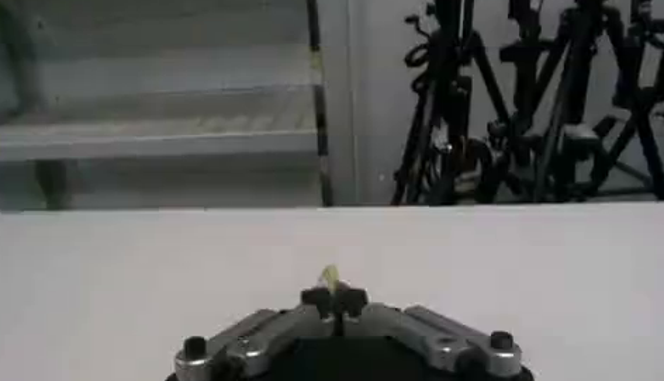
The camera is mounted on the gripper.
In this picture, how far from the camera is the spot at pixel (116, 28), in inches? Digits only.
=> 49.3
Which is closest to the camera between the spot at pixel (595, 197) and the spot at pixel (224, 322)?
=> spot at pixel (224, 322)
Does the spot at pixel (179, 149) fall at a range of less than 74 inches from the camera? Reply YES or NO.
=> YES
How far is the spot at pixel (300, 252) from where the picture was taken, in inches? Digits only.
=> 16.0
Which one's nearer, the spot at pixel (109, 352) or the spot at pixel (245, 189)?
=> spot at pixel (109, 352)
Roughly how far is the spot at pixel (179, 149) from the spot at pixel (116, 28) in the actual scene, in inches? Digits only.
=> 21.6
